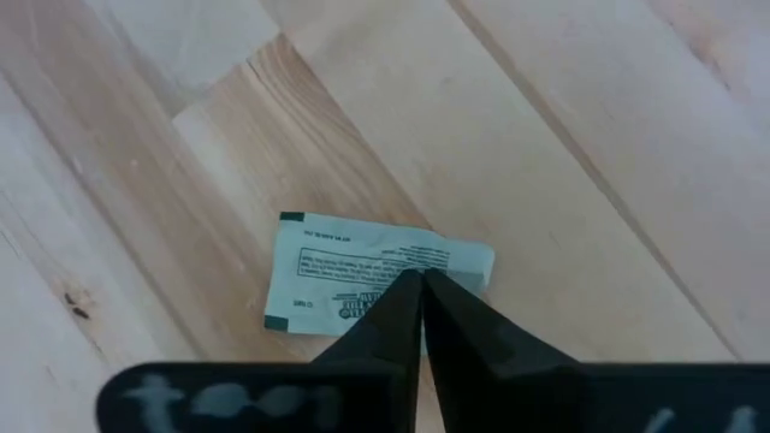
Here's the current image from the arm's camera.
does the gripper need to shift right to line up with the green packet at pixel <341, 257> No.
